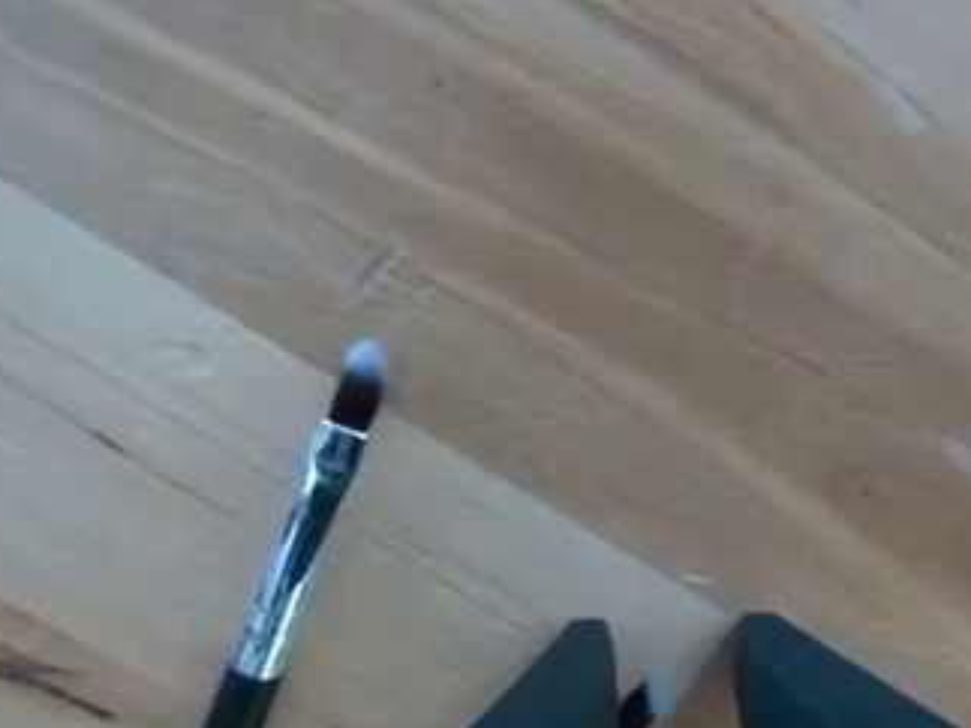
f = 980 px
I need to center on the dark-handled paintbrush at column 257, row 666. Shift left or right? Format: JSON
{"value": "left"}
Teleop check: in the wrist view, should I jog up or down to line up with the dark-handled paintbrush at column 257, row 666, and how far in centimeters? Format: JSON Positive means up.
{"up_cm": -0.3}
